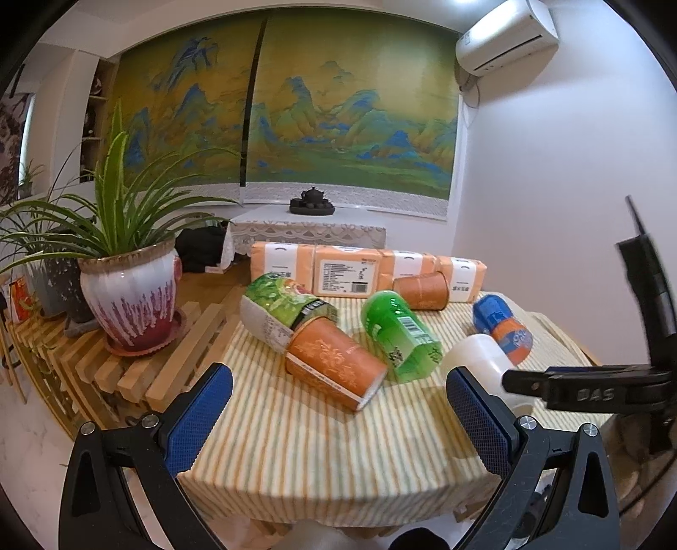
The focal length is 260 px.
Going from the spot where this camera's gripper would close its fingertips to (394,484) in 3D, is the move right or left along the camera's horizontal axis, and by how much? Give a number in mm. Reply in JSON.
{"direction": "right", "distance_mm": 44}

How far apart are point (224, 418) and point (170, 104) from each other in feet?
7.243

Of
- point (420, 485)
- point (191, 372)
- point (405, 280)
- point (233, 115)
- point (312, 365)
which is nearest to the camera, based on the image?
point (420, 485)

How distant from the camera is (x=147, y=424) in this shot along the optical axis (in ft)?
0.191

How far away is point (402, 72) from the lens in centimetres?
132.9

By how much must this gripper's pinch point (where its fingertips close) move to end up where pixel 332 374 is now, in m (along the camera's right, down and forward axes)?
(-0.006, 0.042, 0.091)

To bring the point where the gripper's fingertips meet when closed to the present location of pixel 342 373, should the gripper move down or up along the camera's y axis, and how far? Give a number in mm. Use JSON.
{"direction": "down", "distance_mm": 40}

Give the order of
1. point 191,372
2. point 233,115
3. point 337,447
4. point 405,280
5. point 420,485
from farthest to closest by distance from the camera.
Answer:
point 233,115
point 405,280
point 191,372
point 337,447
point 420,485

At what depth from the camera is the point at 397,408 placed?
24.1 cm

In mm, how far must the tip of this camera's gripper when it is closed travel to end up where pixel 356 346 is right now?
111

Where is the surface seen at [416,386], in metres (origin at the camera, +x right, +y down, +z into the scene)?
(0.088, 0.113, 0.274)

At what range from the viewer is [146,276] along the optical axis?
0.245 metres

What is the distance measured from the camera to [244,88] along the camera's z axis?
4.338 feet

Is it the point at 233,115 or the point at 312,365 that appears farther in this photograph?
the point at 233,115

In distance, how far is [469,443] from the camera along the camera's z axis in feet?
0.642

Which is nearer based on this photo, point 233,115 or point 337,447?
point 337,447

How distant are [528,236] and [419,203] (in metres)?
0.880

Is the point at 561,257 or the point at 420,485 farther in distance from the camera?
the point at 561,257

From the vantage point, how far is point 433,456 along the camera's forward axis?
0.609 feet

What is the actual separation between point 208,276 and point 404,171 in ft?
4.682

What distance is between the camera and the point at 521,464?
1.76 inches

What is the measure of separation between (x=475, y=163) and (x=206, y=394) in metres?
1.925

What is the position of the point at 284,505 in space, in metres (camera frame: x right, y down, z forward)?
(-0.043, 0.170, 0.147)

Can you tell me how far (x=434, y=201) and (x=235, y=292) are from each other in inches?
57.72

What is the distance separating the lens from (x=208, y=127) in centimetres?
141.7

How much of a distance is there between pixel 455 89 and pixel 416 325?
2.014 meters

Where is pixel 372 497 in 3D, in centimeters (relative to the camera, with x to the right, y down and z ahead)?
(2.5, 16.1, 15.1)
